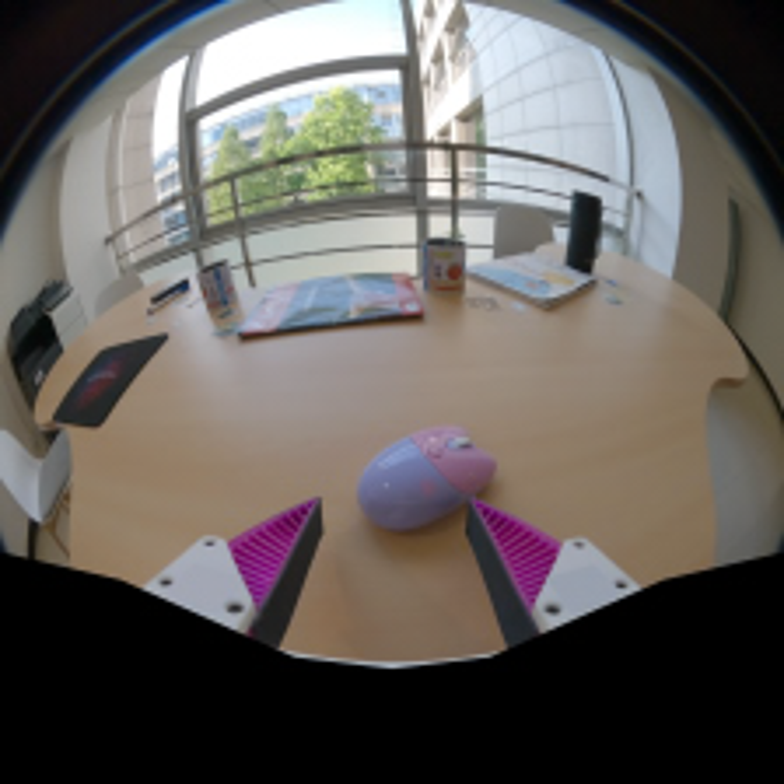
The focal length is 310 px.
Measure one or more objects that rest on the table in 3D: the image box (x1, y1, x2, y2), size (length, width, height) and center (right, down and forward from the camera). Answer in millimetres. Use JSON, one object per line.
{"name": "purple and pink computer mouse", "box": [357, 427, 497, 532], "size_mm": [93, 54, 41], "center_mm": [24, 62, 203]}

